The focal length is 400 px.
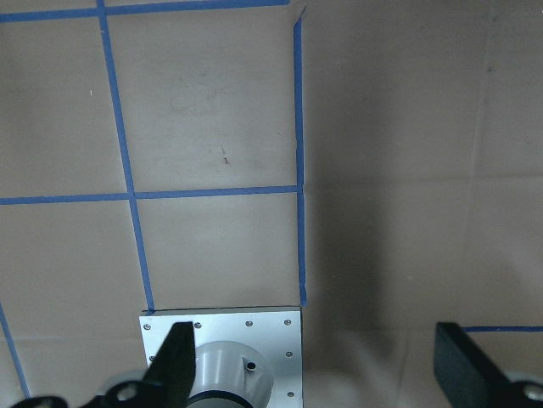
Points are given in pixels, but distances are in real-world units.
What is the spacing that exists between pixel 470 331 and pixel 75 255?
627mm

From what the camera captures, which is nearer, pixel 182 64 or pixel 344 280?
pixel 182 64

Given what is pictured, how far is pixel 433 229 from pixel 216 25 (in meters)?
0.406

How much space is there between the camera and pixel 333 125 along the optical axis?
1.737ft

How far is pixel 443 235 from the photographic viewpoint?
58.2 cm

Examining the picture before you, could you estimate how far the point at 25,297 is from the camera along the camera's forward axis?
62.1cm

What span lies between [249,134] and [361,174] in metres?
0.164

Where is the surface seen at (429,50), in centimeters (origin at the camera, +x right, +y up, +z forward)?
(19.0, 19.1, 49.7)

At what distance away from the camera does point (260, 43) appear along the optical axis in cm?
49.5

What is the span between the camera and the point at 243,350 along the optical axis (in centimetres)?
61.9

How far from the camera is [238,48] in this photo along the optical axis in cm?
49.7

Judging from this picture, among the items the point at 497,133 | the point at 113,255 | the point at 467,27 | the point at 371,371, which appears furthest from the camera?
the point at 371,371

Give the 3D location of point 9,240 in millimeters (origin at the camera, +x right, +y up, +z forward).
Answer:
(-400, -55, 587)

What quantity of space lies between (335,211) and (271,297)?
17.0 centimetres

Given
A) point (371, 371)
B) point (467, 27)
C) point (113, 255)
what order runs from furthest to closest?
point (371, 371)
point (113, 255)
point (467, 27)

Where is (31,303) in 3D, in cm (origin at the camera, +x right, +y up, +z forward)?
(-39.0, -16.0, 62.5)

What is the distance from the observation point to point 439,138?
53.5 cm

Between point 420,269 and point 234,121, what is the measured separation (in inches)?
13.86

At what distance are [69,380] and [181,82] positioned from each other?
1.766 ft

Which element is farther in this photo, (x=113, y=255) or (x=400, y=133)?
(x=113, y=255)

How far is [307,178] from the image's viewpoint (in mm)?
554

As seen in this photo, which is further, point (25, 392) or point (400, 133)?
point (25, 392)

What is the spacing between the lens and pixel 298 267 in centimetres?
60.1
